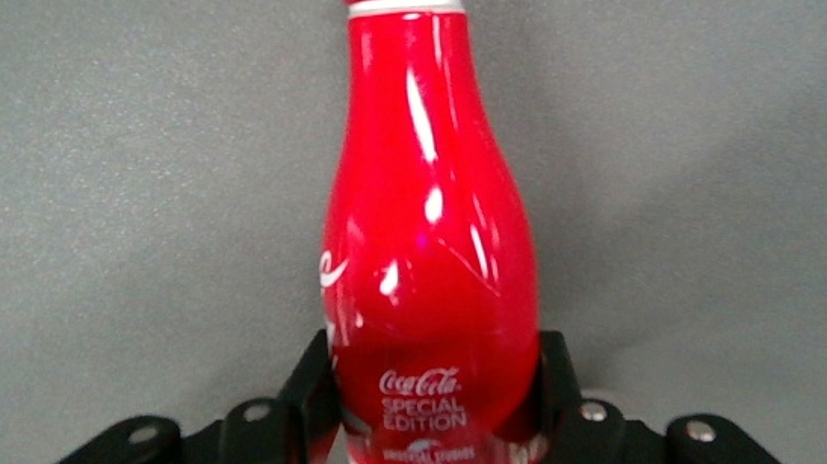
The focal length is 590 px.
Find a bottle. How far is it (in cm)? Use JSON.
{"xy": [427, 268], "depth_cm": 11.7}
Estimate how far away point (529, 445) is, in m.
0.136
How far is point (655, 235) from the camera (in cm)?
16.7
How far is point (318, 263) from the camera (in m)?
0.168
